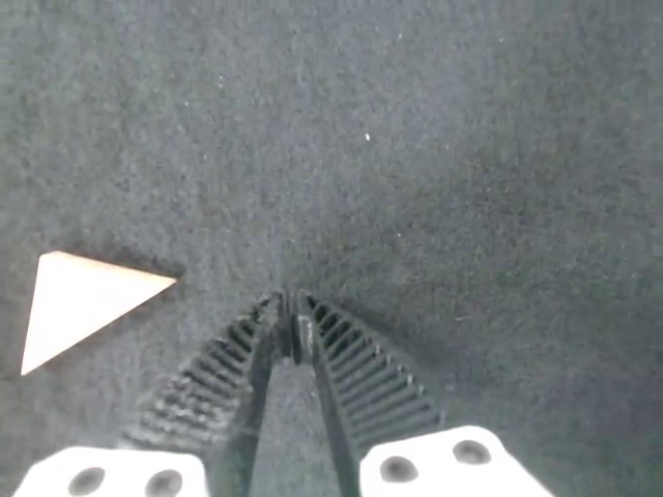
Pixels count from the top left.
depth at point (453,164)	13.0 cm
point (523,199) camera range	13.0 cm
distance point (404,344) to point (553,66)	8.6 cm
point (404,344) camera range	13.4 cm
depth to point (503,247)	13.1 cm
distance camera to point (553,66)	12.7 cm
sensor-to-point (142,313) distance	13.5 cm
point (92,322) camera depth	12.8 cm
